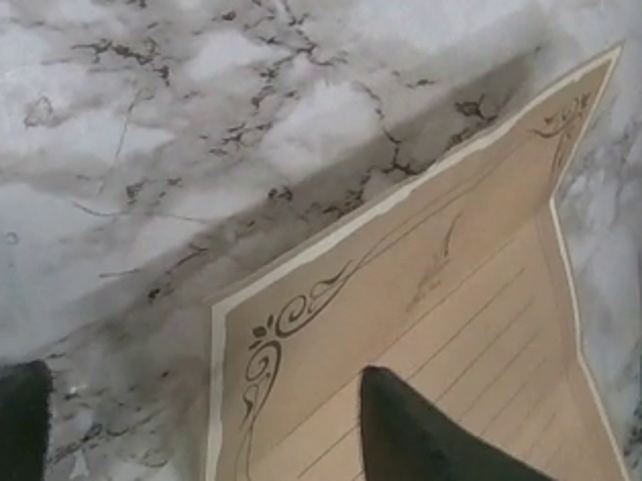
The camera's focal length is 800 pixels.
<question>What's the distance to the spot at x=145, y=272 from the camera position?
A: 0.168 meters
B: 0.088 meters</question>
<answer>A: 0.168 meters</answer>
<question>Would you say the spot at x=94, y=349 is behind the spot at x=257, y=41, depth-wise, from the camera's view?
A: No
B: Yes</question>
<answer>A: No</answer>
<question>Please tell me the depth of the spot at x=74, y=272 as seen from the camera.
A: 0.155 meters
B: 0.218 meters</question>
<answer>A: 0.155 meters</answer>
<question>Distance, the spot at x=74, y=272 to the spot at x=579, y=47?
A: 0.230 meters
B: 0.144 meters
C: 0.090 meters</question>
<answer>A: 0.230 meters</answer>
